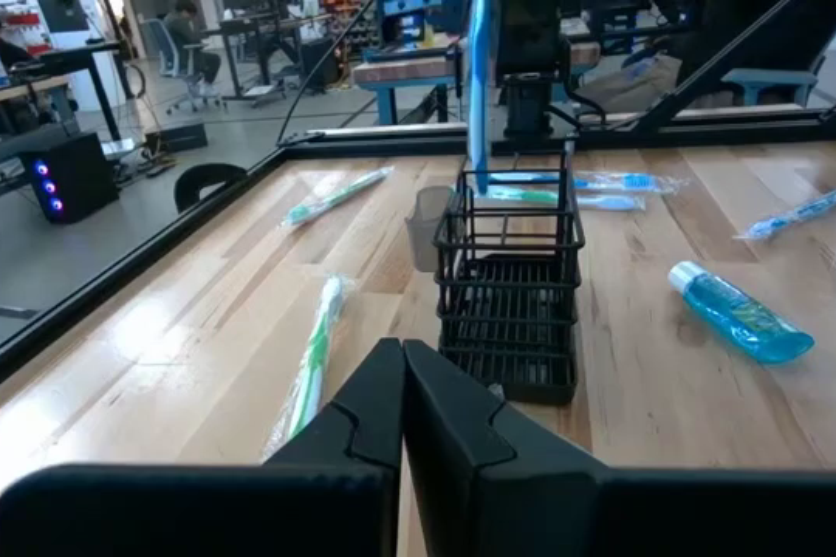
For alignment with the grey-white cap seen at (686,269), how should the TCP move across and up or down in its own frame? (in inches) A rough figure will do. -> 9 inches to the right and 2 inches down
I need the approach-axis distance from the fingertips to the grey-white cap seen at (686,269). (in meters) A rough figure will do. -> 0.23 meters
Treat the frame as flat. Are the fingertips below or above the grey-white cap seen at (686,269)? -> below
